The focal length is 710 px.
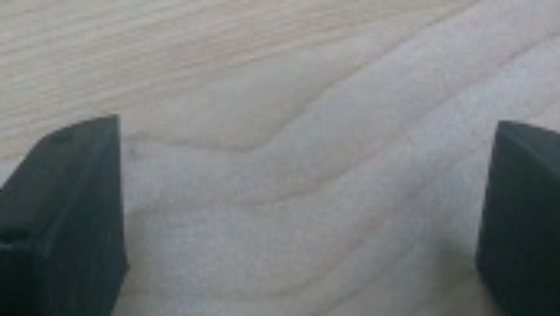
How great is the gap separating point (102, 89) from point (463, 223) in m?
0.06

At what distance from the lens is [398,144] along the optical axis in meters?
0.12

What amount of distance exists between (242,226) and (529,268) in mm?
44

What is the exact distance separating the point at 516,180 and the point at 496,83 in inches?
1.66

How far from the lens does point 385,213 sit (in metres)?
0.11

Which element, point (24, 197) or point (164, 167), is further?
point (164, 167)

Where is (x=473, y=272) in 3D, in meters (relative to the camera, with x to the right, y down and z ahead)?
(0.029, 0.017, 0.110)

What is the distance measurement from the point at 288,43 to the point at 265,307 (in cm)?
4.8

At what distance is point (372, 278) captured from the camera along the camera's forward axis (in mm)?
108

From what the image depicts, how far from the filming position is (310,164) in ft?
0.38

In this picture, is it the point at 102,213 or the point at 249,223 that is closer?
the point at 102,213

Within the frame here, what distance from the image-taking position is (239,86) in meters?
0.12

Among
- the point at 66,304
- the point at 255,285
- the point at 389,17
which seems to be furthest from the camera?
the point at 389,17

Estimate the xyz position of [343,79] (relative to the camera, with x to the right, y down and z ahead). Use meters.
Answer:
(0.011, -0.014, 0.124)

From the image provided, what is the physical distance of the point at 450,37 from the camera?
0.13 metres

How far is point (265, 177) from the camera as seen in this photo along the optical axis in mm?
115

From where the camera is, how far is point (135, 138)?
0.12 metres

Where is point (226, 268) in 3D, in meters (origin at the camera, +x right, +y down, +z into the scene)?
(-0.008, 0.017, 0.107)

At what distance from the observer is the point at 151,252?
0.354 ft

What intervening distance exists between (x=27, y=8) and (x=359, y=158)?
0.218ft

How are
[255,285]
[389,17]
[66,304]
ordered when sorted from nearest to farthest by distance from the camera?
[66,304], [255,285], [389,17]

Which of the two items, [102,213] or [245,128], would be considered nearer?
[102,213]

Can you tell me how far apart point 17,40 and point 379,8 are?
66 millimetres
